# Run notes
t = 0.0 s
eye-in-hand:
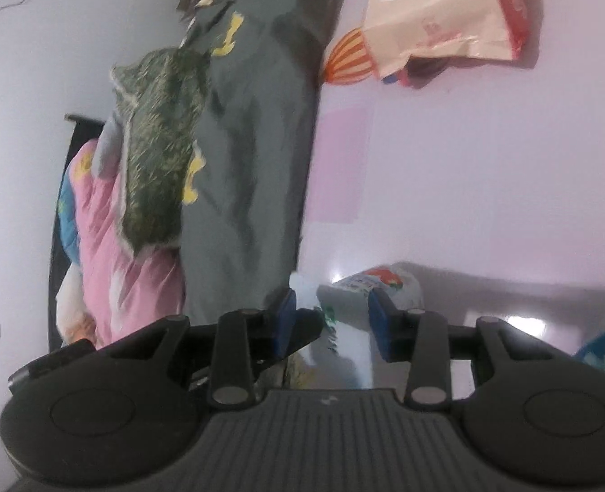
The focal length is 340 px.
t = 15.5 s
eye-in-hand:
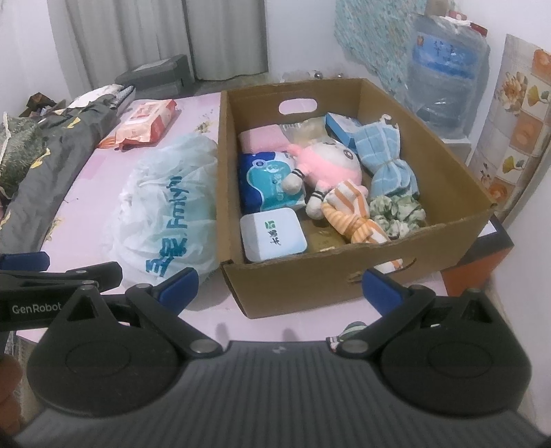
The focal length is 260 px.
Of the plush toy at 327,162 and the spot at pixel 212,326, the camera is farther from the plush toy at 327,162.
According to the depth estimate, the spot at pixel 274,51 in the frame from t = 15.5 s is 187 centimeters from the camera.
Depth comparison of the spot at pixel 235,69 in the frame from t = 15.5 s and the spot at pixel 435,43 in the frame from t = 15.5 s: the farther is the spot at pixel 235,69 in the frame from t = 15.5 s.
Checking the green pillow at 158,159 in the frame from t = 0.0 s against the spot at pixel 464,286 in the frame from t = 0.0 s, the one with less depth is the spot at pixel 464,286 in the frame from t = 0.0 s.
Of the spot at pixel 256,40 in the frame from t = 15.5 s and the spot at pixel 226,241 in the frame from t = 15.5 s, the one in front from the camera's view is the spot at pixel 226,241 in the frame from t = 15.5 s.
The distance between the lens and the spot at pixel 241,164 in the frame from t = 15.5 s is 38 centimeters.
